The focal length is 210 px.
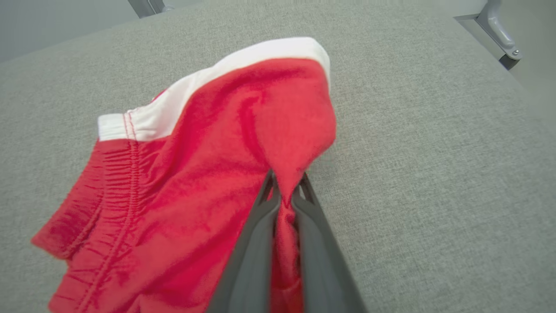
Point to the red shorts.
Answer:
(182, 182)

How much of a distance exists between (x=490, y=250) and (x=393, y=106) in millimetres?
126

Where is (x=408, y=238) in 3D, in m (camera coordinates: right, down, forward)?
(0.089, 0.056, 0.143)

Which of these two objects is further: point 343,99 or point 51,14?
point 51,14

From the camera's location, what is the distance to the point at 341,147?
17.4 centimetres

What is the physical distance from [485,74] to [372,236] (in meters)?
0.207

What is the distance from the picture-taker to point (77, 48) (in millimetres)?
254

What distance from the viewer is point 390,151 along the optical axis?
0.171 metres

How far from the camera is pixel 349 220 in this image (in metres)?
0.150

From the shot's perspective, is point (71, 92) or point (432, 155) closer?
point (432, 155)

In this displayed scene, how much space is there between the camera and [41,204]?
16.1 centimetres

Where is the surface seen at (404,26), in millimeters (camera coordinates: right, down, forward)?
(146, -149, 239)

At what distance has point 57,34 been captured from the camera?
1.493 feet

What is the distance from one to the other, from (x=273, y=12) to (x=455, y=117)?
0.752 feet

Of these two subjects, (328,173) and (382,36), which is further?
(382,36)

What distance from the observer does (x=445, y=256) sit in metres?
0.137

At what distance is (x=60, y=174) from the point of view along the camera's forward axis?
17.1 centimetres

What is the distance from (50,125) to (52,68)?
0.097 m
